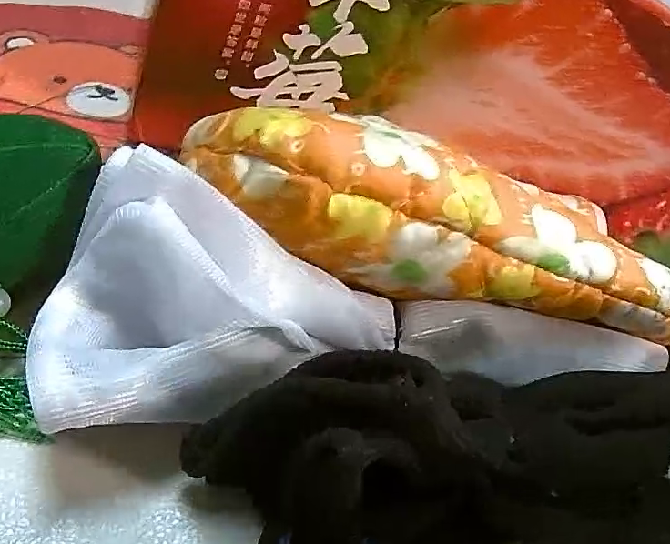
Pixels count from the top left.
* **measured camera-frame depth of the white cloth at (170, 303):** 0.145 meters
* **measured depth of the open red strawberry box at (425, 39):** 0.234 meters
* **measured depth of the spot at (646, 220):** 0.318 meters
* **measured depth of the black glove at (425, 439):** 0.137 meters
